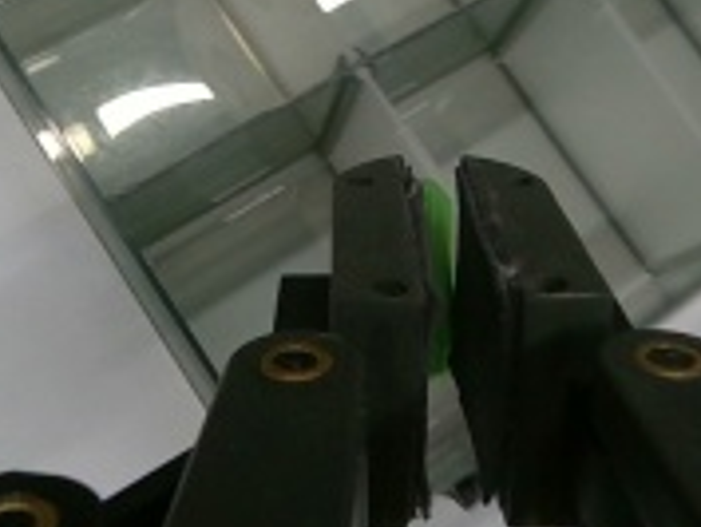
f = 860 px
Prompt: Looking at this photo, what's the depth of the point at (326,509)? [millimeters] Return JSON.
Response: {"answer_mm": 58}

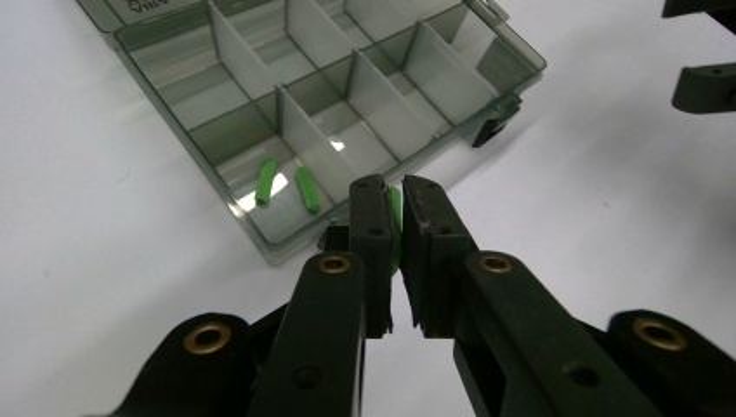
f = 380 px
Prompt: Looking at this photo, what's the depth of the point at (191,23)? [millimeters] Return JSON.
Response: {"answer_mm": 194}

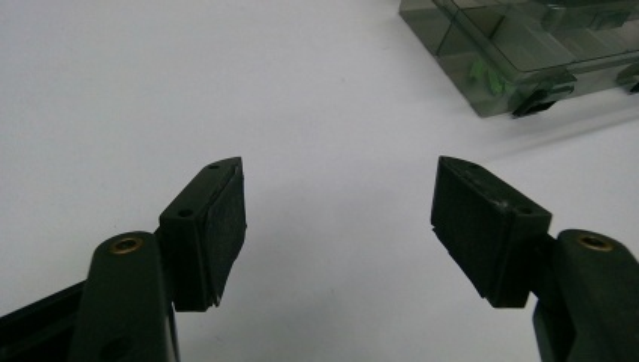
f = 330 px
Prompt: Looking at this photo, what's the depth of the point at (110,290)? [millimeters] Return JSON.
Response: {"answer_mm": 57}

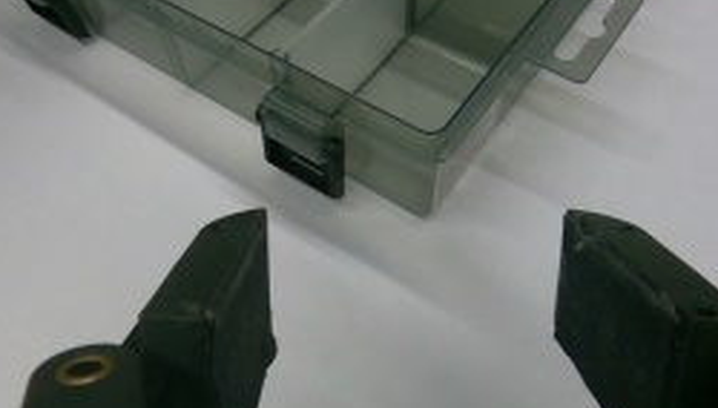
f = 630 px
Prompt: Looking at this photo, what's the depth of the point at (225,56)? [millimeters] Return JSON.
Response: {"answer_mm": 178}

